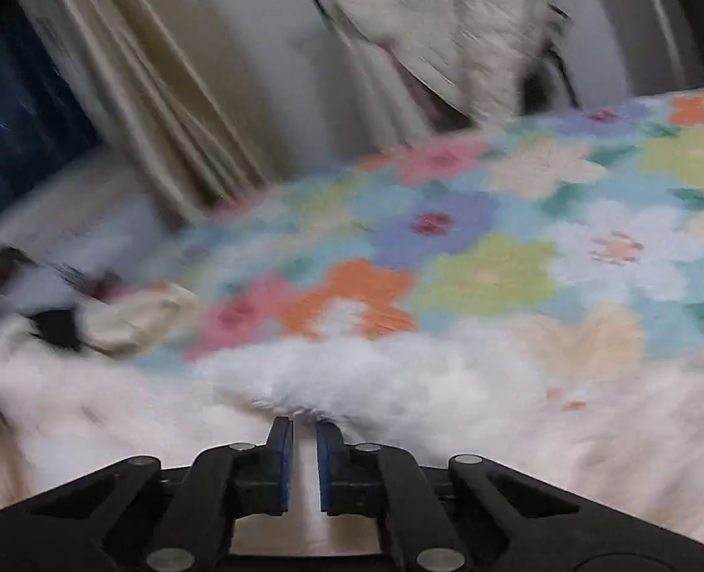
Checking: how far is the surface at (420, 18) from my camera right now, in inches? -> The camera is 34.6 inches from the surface at (420, 18).
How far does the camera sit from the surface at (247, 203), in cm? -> It's about 104.6 centimetres away.
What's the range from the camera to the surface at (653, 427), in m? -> 0.198 metres from the camera.
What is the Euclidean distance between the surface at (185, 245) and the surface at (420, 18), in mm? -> Around 738 millimetres.
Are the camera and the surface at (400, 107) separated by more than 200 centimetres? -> No
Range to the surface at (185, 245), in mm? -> Somewhere near 993 millimetres.
